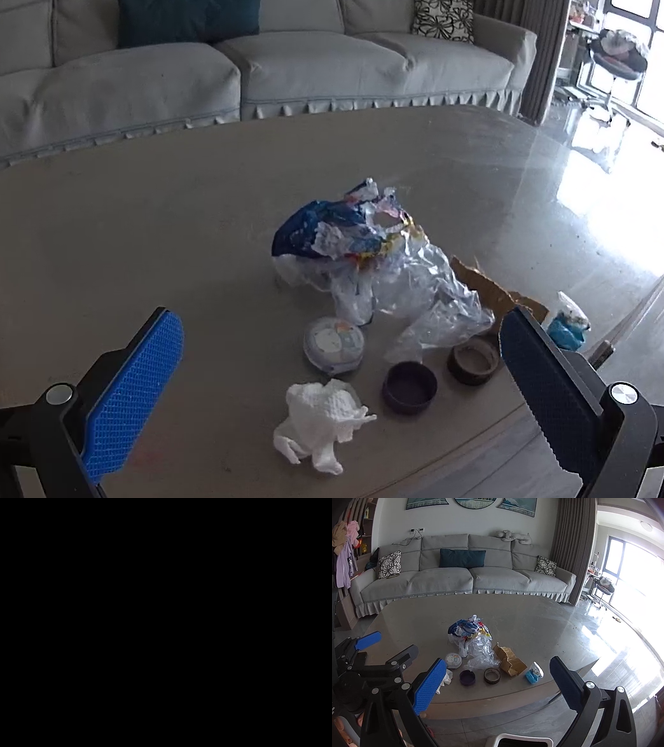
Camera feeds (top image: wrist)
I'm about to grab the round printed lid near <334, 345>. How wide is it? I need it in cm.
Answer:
~5.3 centimeters
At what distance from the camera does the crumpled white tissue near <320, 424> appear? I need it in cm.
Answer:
~24.2 centimeters
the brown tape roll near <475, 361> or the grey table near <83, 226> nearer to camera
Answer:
the brown tape roll
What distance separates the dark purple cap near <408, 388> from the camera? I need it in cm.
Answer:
~30.3 centimeters
